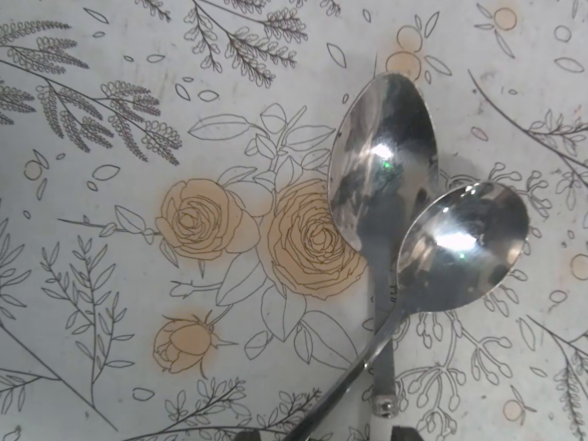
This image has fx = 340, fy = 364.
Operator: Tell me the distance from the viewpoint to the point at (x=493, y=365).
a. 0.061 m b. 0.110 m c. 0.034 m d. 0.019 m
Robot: b. 0.110 m
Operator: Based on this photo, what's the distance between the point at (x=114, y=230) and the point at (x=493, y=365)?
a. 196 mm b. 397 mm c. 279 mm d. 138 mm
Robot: d. 138 mm
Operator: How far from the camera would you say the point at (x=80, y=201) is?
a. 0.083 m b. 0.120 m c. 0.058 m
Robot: b. 0.120 m
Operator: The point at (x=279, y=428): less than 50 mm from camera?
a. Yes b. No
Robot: b. No
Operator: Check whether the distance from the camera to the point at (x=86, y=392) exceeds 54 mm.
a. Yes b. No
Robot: a. Yes
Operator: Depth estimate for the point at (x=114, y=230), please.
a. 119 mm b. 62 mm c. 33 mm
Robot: a. 119 mm
